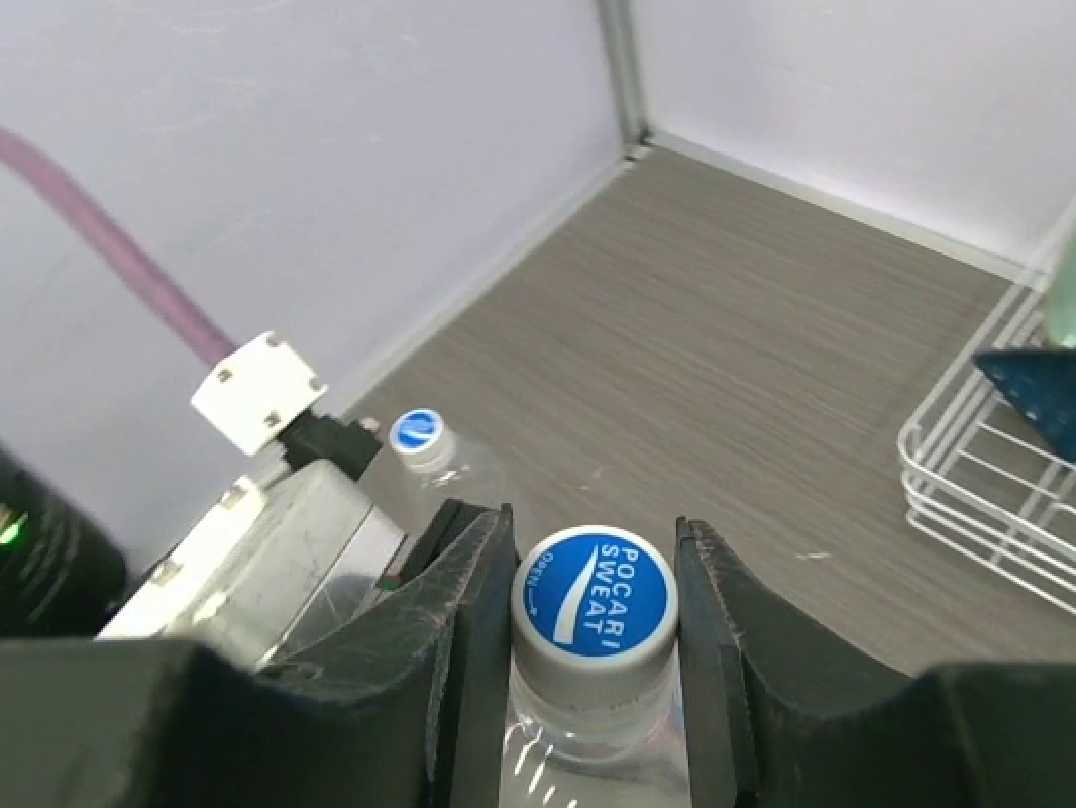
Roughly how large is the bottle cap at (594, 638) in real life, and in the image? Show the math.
Actual size ≈ 3.1 cm
Edge pixels: (594, 526), (594, 708)
Size in the image = 708 − 526 = 182 px
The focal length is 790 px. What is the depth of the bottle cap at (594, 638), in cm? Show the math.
Depth = focal length × actual size / size in the image = 790 × 3.1 / 182 = 13.5 cm
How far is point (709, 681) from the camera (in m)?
0.10
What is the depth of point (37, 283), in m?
0.56
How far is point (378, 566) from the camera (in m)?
0.16
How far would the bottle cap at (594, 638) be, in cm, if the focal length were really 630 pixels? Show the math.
Depth = focal length × actual size / size in the image = 630 × 3.1 / 182 = 10.7 cm
